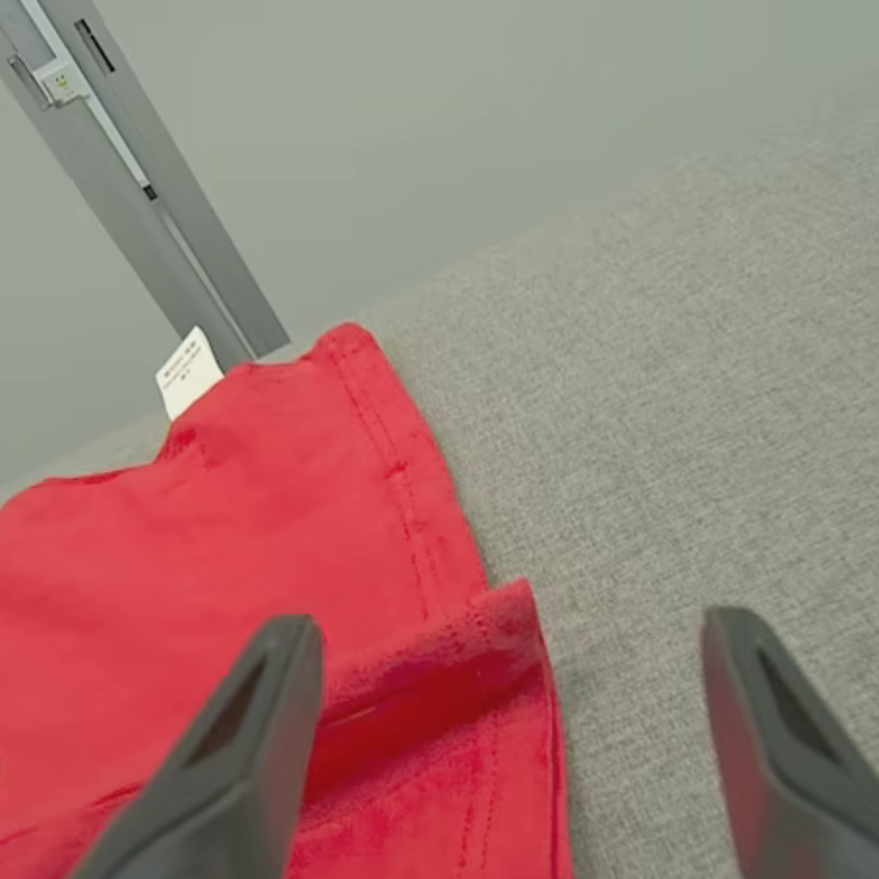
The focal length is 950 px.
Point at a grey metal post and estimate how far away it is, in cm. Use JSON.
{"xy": [16, 2], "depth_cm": 60.6}
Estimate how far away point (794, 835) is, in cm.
8.2
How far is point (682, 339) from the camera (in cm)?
28.6
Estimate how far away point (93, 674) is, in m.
0.269
